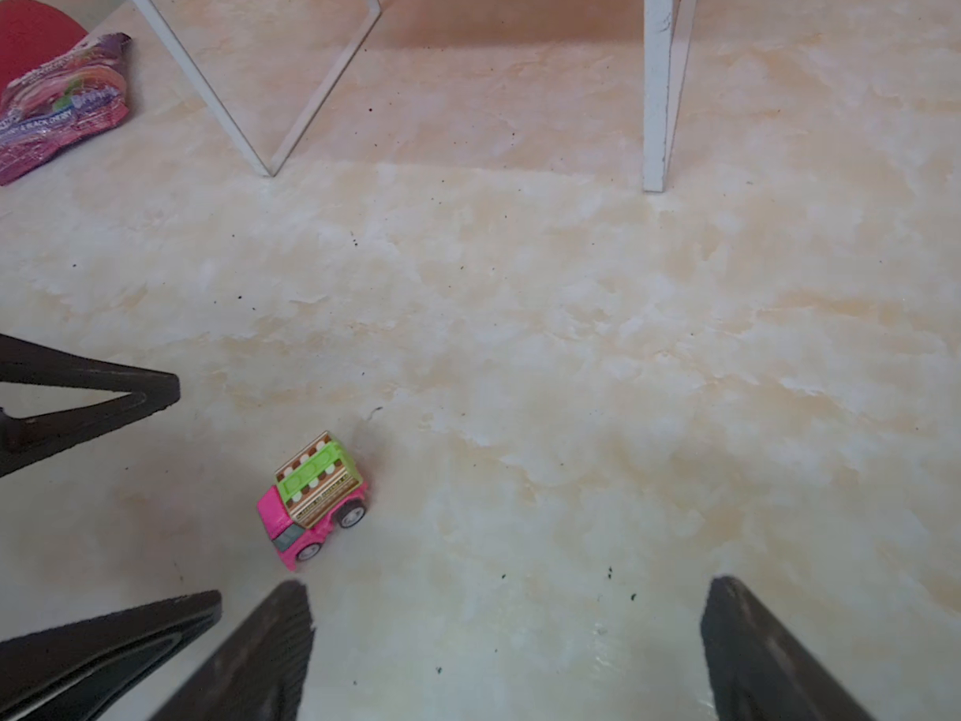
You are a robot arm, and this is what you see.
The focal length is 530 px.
How far apart are the fingertips and the pink vehicle near (317, 498)? Answer in a sentence.
The pink vehicle near (317, 498) is located 15.4 centimetres from the end effector's fingertips.
